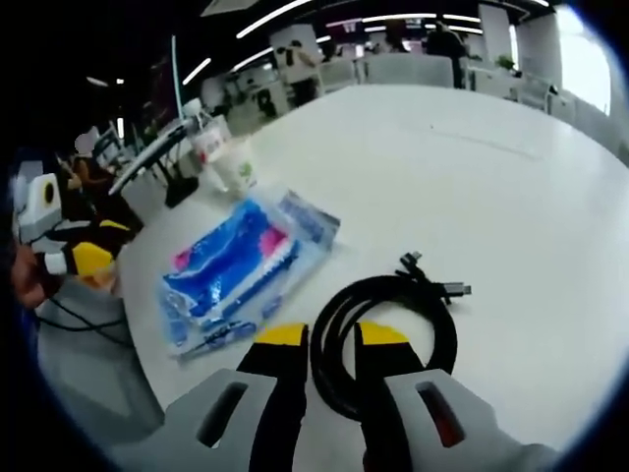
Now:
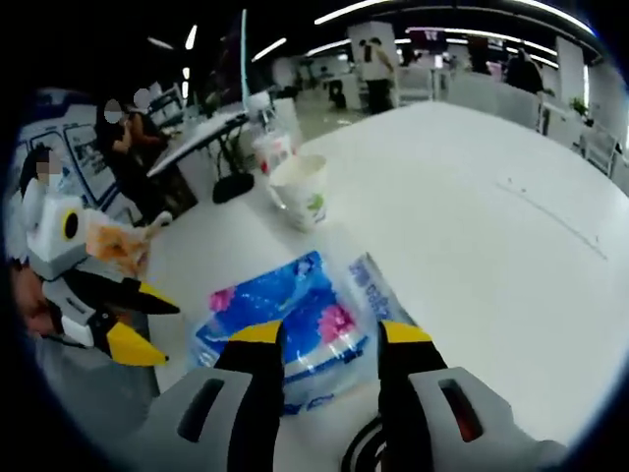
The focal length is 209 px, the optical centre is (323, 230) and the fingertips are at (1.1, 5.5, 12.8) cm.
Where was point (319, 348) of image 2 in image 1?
[262, 263]
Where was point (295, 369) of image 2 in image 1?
[246, 286]
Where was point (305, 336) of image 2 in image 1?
[249, 258]
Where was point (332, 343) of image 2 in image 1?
[272, 256]
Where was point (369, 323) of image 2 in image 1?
[297, 231]
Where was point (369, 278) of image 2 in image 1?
[292, 204]
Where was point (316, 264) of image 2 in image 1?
[251, 205]
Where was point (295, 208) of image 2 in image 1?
[230, 178]
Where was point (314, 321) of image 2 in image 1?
[254, 245]
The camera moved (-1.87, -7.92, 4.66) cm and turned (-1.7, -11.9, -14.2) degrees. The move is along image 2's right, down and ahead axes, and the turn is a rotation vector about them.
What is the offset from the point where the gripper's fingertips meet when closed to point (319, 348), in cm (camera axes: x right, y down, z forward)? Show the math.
Match in image 1: (262, 263)
Lens distortion: too large to triangulate
Depth by eye ≈ 14.7 cm
Right of the camera ≈ -0.3 cm
Down from the camera ≈ 9.4 cm
From the fingertips = (right, down, depth) - fingertips = (-0.3, 9.4, 14.7) - (1.1, 5.5, 12.8) = (-1.4, 3.9, 1.9) cm
Would closing now pinch that exact spot? no
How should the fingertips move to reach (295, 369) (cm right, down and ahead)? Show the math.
Match in image 1: (246, 286)
Lens distortion: too large to triangulate
Depth by eye ≈ 13.8 cm
Right of the camera ≈ -2.3 cm
Down from the camera ≈ 11.0 cm
From the fingertips = (right, down, depth) - fingertips = (-2.3, 11.0, 13.8) - (1.1, 5.5, 12.8) = (-3.4, 5.5, 1.0) cm
Would closing now pinch that exact spot? no
